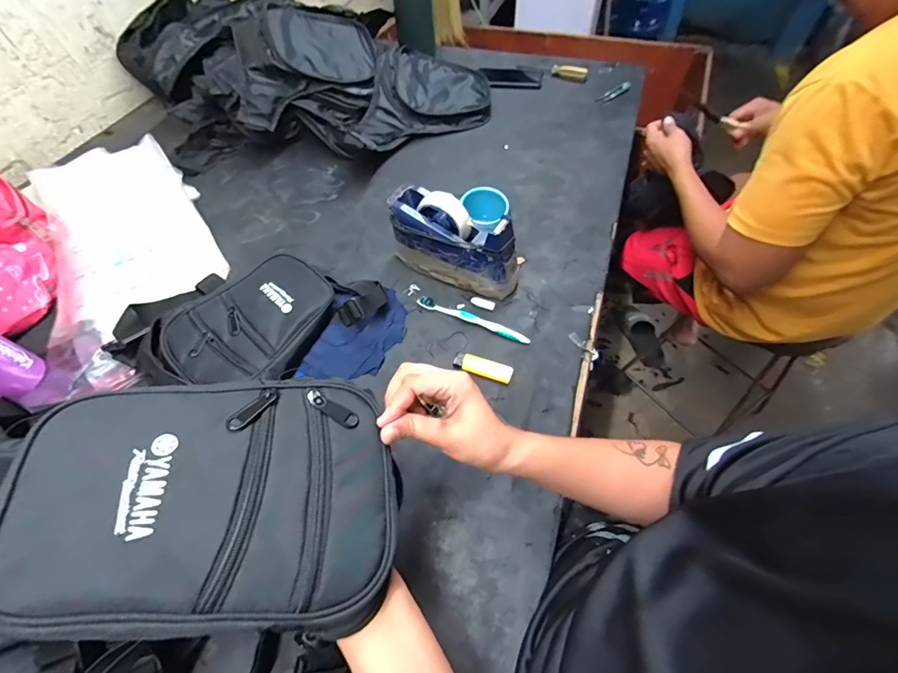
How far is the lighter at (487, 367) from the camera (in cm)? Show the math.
Edges: (453, 359), (512, 376)
Physical span across the line of sight ≈ 8.3 cm
Span in the image = sqrt((512 - 453)^2 + (376 - 359)^2) = 61 px
Focal length ≈ 400 px
Distance = focal length * physical span / span in the image = 400 * 8.3 / 61 = 54.4 cm
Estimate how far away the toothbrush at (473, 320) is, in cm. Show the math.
Edges: (417, 299), (530, 340)
Physical span across the line of sight ≈ 17.8 cm
Span in the image = sqrt((530 - 417)^2 + (340 - 299)^2) = 120 px
Distance = focal length * physical span / span in the image = 400 * 17.8 / 120 = 59.3 cm
